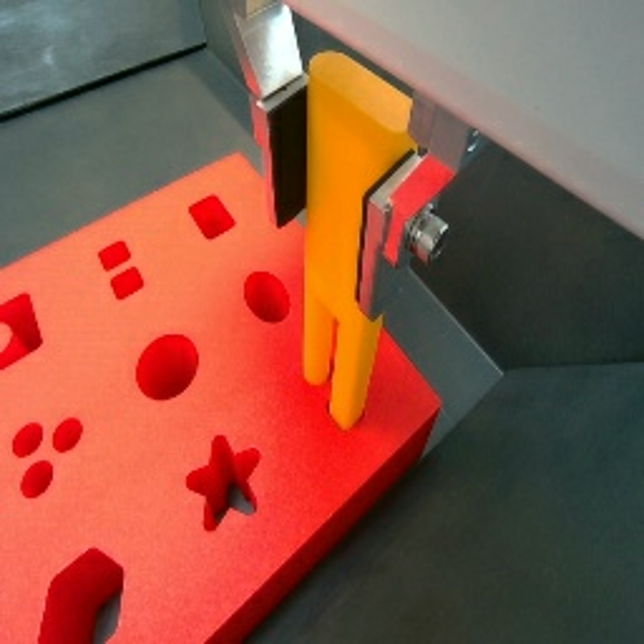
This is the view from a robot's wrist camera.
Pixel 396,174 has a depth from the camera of 11.2 centimeters.
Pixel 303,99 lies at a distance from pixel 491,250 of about 19.7 centimeters.
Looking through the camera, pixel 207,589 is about 17.5 centimeters away.
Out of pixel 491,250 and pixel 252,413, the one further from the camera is pixel 491,250.
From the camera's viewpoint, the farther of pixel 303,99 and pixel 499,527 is pixel 499,527.
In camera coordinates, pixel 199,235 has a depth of 28.4 centimeters.
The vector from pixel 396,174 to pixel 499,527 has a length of 13.5 centimeters.
